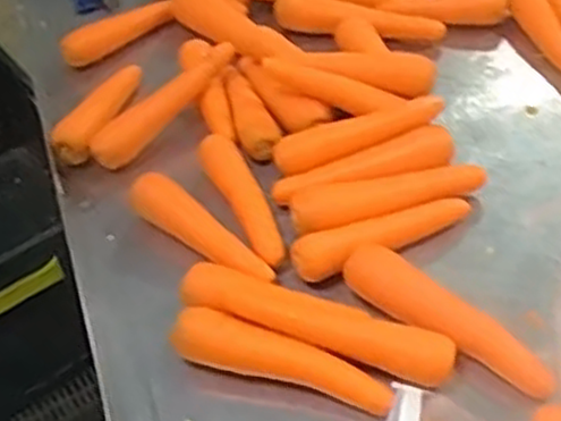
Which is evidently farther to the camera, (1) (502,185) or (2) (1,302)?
(2) (1,302)

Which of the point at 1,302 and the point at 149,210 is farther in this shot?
the point at 1,302

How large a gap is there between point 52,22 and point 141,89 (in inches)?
8.45

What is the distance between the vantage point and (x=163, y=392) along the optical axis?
65.6cm

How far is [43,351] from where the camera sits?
121.1 cm

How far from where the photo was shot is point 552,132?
31.81 inches

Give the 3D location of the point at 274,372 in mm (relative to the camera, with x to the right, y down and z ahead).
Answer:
(-4, 122, 633)

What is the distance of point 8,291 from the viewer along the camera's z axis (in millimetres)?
1142

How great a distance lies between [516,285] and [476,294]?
0.035 meters

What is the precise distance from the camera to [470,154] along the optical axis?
79.0 centimetres

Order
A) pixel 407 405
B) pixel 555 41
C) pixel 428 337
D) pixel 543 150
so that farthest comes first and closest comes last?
pixel 555 41
pixel 543 150
pixel 428 337
pixel 407 405

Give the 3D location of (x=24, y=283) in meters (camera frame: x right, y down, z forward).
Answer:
(-0.344, 0.097, 1.148)

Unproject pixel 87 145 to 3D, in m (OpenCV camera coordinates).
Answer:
(-0.189, -0.064, 0.826)

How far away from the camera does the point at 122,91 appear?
89.9 centimetres

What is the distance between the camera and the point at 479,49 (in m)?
0.907

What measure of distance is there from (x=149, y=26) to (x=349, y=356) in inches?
20.65

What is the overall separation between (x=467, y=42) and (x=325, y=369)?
457mm

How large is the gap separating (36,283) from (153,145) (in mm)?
410

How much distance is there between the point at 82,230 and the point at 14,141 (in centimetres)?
97.4

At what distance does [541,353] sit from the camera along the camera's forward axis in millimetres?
654

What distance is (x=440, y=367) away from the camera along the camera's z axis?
0.616 m

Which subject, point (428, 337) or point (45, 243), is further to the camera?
point (45, 243)

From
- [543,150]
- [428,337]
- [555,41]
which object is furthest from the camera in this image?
[555,41]
